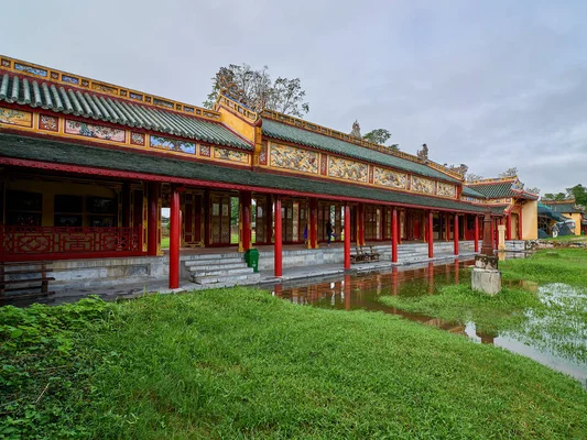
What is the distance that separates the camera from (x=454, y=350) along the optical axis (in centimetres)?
423

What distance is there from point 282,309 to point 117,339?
2942 mm

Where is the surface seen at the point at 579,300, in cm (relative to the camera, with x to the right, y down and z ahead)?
(728, 206, 766)

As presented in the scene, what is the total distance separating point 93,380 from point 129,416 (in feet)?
2.47

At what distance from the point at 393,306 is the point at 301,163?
8579mm

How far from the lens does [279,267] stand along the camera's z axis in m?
10.8

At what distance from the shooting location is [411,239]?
23.6 meters

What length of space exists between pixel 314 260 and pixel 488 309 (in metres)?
7.86

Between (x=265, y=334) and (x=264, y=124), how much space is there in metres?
11.2

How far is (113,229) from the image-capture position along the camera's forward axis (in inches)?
373

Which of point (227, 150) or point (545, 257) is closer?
point (227, 150)

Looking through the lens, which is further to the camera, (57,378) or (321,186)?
(321,186)

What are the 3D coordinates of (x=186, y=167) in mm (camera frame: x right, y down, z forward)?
(-3131, -1541, 9295)

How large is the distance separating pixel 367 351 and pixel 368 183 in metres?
14.6

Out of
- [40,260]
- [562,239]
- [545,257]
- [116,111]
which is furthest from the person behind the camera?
[562,239]

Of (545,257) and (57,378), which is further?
(545,257)

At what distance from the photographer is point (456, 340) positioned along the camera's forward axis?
4.70 m

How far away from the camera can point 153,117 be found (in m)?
11.0

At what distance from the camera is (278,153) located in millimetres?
13398

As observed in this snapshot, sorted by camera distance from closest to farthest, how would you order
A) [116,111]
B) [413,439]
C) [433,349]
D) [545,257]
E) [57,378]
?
[413,439]
[57,378]
[433,349]
[116,111]
[545,257]

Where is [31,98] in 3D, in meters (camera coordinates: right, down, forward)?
(-6.80, -3.16, 8.34)

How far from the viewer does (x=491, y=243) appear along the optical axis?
8.79 metres

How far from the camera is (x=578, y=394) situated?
336 cm
